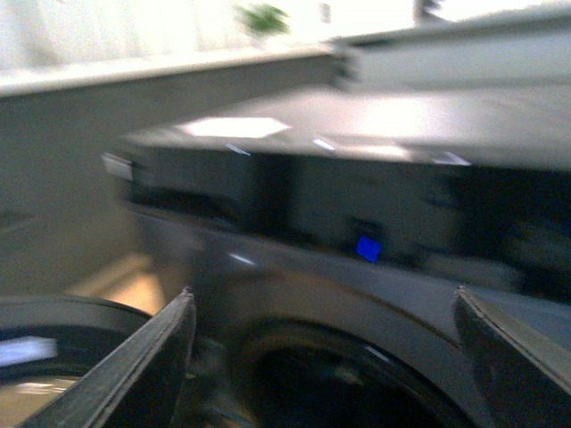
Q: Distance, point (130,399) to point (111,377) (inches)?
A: 0.2 in.
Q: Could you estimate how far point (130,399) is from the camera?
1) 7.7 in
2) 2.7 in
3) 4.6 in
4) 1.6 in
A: 2
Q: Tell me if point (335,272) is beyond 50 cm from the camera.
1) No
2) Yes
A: 1
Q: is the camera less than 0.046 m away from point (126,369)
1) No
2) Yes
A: 1
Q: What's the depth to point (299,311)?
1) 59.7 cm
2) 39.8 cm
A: 2
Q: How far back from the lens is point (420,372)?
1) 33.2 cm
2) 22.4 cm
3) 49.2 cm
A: 1
